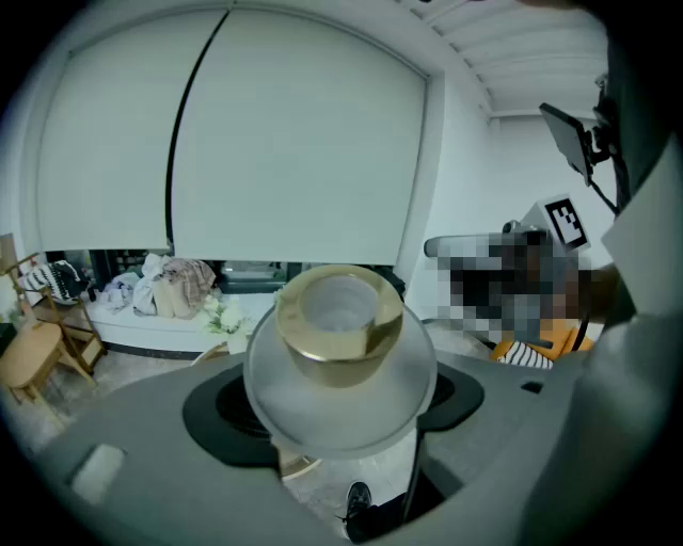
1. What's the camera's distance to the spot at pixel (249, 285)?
115.1 cm
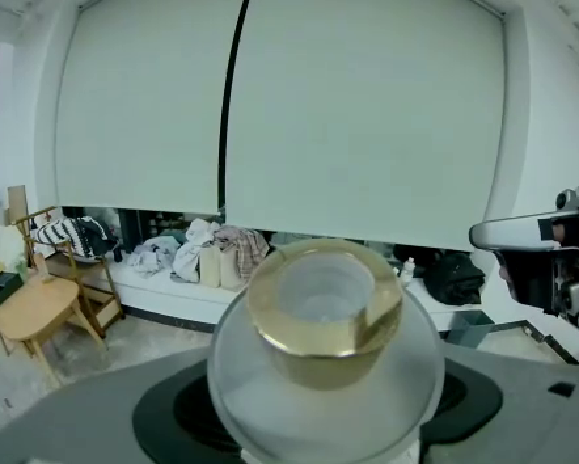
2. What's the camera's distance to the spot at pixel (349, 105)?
94.5 cm
